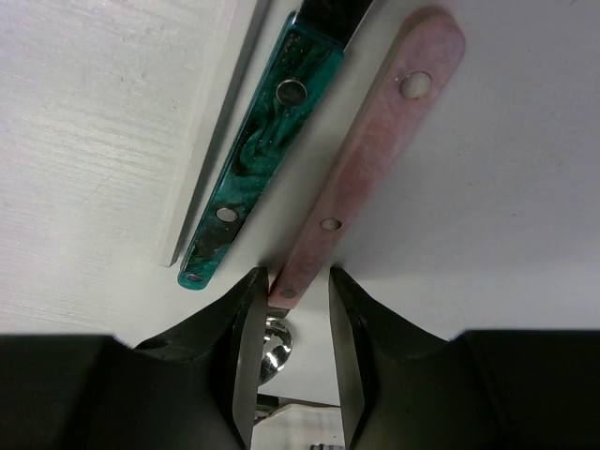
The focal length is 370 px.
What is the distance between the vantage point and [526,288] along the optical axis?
14.7 centimetres

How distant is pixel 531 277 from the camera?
5.53 inches

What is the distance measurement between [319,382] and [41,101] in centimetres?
26.4

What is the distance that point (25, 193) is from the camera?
0.397 feet

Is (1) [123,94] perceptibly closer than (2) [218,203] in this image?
Yes

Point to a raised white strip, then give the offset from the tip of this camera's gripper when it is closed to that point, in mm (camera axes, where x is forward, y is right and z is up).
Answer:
(202,141), offset (-53, -25, 42)

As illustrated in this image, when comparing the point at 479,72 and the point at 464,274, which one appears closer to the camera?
the point at 479,72

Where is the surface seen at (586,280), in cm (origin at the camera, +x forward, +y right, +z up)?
(14.0, 11.1, -2.2)

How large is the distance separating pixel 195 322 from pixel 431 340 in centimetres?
5.3

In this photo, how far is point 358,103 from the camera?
84mm

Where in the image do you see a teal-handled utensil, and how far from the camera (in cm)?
[254, 159], 9.3 cm

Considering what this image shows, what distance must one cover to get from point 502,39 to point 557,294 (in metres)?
0.123

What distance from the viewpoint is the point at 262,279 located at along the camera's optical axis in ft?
0.422

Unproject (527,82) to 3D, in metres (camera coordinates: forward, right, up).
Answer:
(0.077, 0.049, 0.030)

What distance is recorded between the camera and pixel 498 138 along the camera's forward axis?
89 mm

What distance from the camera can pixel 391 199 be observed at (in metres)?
0.110

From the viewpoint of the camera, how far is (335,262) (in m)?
0.142

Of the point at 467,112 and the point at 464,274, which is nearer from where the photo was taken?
the point at 467,112

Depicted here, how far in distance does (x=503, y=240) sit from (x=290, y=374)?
0.657ft
